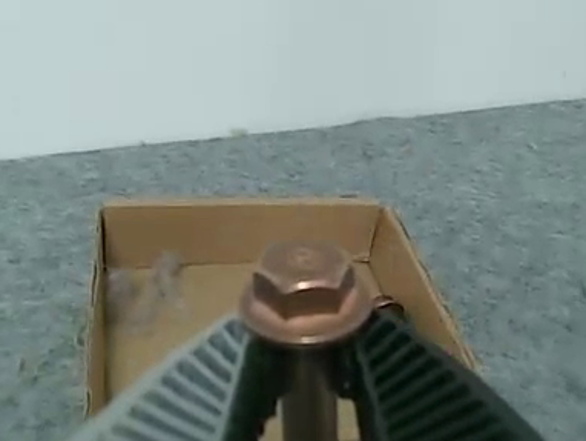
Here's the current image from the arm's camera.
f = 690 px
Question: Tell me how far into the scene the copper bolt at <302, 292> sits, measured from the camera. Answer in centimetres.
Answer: approximately 11.1 cm

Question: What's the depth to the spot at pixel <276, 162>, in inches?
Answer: approximately 20.5 in

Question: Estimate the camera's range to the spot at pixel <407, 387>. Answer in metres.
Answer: approximately 0.101 m

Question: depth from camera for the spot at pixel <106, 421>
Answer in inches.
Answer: approximately 3.8 in

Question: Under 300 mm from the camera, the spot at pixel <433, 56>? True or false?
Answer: false

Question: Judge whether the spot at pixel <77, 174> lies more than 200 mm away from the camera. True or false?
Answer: true

